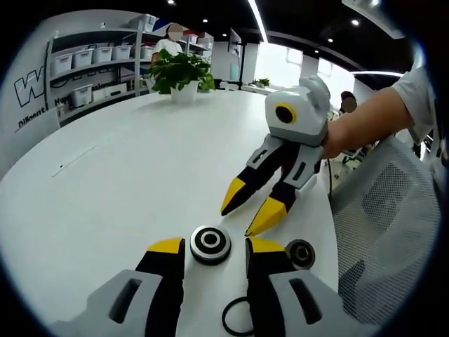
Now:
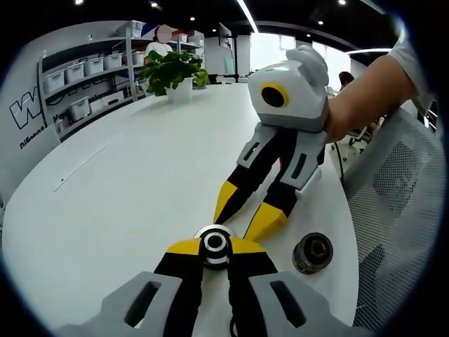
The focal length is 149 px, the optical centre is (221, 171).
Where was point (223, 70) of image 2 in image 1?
[228, 76]
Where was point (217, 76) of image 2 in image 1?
[221, 81]
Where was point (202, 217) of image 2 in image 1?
[200, 216]
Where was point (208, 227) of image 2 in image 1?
[203, 226]
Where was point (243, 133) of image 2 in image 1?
[242, 142]
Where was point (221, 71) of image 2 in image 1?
[226, 77]
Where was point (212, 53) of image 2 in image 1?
[220, 58]
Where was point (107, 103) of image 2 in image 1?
[109, 94]
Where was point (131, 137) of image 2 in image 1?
[134, 132]
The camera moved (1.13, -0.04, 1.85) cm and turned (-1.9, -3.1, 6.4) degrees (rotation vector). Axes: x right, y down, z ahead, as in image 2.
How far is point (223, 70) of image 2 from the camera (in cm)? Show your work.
Same point in image 1: (228, 76)
Lens distortion: too large to triangulate
Estimated depth: about 435.0 cm
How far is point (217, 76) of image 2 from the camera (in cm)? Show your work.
Same point in image 1: (221, 81)
Lens distortion: too large to triangulate
Estimated depth: about 160.8 cm
